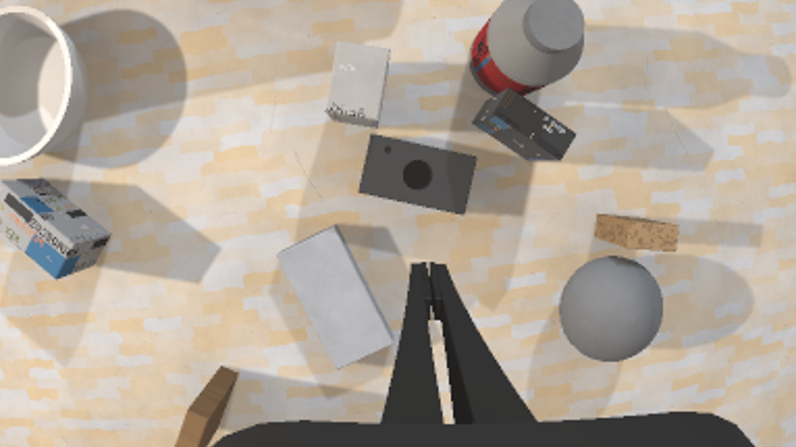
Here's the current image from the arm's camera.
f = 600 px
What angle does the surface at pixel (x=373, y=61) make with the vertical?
90°.

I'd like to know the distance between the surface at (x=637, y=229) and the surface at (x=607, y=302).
49 mm.

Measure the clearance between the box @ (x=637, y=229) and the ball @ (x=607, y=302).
9 mm.

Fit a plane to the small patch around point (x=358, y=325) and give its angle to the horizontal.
0°.

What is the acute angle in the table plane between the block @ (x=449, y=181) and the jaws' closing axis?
11°.

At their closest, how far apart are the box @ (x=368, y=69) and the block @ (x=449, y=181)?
5 mm.

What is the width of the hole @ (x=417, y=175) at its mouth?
19 mm.

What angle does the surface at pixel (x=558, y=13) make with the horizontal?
0°.

